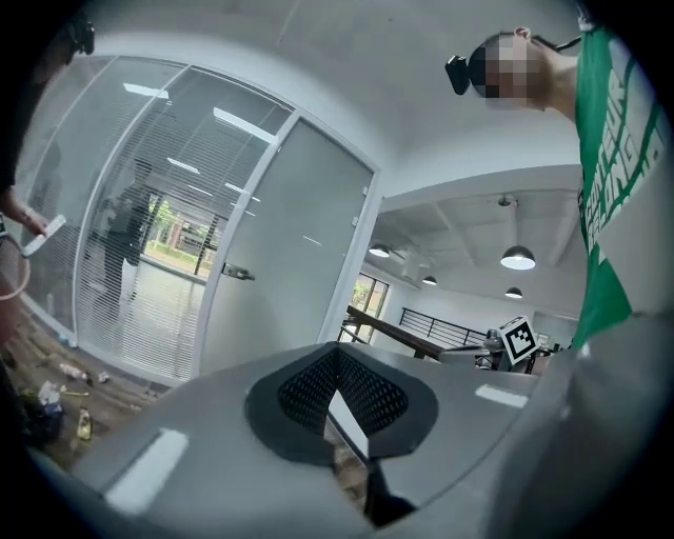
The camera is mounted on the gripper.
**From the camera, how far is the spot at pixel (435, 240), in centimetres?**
around 447.2 cm

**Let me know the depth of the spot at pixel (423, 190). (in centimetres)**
around 119.6 cm

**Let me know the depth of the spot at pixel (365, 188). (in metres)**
around 1.411 m

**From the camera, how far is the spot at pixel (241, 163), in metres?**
around 0.841 m

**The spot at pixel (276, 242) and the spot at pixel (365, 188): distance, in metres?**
around 0.966 m

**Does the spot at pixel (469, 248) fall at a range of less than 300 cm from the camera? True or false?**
false

